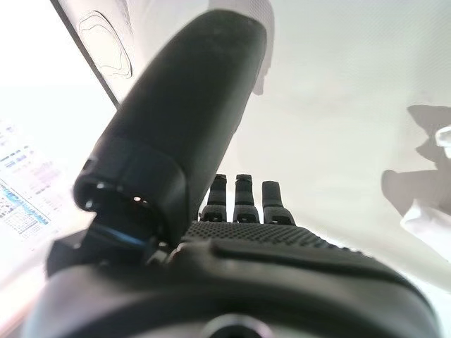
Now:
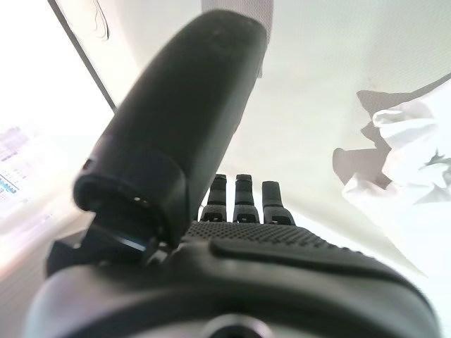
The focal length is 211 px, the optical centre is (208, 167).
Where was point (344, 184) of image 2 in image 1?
[400, 211]
